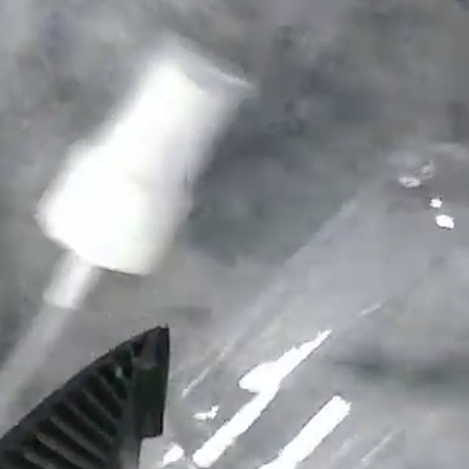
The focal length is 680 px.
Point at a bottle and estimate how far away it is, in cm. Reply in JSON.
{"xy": [442, 267], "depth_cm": 13.4}
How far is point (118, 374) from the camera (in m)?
0.115
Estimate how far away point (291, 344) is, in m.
0.145
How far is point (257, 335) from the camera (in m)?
0.146
